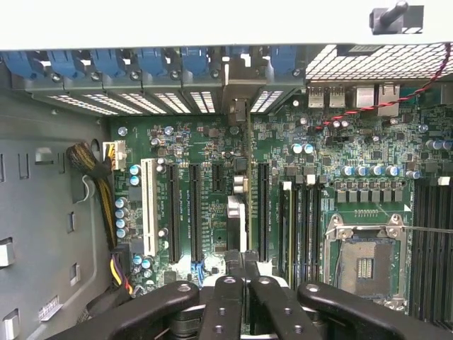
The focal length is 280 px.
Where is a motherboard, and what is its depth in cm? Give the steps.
Pixel: (282, 187)
Edges: (115, 205), (419, 205)
Span in the image = 419 - 115 = 304 px
True span ≈ 27.8 cm
Depth = focal length × true span / span in the image = 280 × 27.8 / 304 = 25.6 cm
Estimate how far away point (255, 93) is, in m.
0.161
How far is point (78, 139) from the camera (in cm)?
20.8
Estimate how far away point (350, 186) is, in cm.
25.4
